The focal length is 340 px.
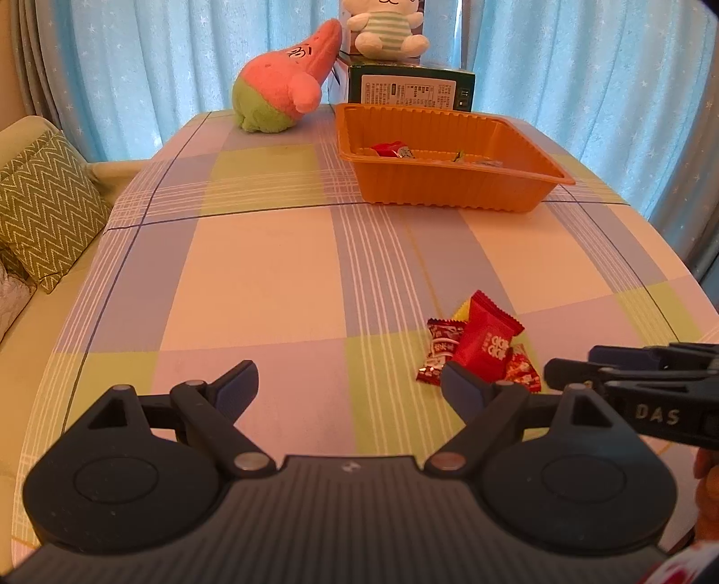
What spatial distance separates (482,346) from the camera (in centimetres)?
20.3

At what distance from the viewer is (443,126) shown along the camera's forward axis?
17.62 inches

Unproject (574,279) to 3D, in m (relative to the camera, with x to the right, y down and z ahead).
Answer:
(0.233, -0.005, 0.295)

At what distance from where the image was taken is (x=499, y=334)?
0.20m

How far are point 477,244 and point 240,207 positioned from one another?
0.26 meters

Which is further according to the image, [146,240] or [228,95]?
[228,95]

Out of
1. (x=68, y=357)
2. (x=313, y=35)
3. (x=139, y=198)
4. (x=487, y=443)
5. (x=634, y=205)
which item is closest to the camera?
(x=487, y=443)

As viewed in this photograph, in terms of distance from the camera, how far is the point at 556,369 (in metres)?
0.17

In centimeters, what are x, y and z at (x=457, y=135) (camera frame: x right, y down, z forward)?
(16.2, -22.5, 45.5)

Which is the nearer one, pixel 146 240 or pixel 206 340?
pixel 206 340

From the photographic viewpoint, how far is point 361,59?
1.417 feet

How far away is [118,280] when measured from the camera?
0.27 metres

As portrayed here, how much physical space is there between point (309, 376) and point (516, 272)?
217mm

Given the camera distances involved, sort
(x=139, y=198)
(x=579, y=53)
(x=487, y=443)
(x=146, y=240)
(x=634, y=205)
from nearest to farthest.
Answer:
(x=487, y=443) < (x=146, y=240) < (x=139, y=198) < (x=579, y=53) < (x=634, y=205)

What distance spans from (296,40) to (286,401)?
33.40 inches

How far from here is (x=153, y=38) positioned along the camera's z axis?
650 mm

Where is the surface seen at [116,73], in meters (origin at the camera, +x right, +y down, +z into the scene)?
(-0.765, -0.692, 0.731)

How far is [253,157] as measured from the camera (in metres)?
0.44

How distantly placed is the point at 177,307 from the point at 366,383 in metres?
0.17

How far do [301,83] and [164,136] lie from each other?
0.74 m

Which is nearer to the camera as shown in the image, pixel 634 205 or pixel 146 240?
pixel 146 240

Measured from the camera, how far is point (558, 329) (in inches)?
9.86

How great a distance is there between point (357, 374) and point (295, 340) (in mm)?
53
